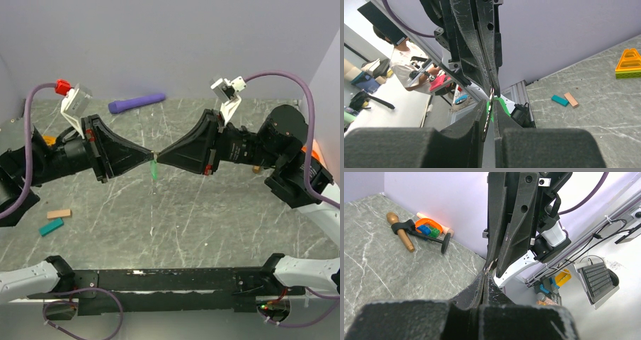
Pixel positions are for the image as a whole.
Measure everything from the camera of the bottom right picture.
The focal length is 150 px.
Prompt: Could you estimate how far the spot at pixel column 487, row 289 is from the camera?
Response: 9.6 cm.

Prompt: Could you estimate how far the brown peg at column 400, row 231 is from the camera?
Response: 69.0 cm.

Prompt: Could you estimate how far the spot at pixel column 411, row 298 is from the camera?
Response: 56.6 cm.

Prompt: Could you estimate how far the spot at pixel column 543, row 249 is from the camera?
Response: 53.0 cm.

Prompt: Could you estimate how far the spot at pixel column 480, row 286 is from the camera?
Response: 10.4 cm.

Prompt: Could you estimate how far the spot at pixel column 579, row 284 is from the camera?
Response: 108.2 cm.

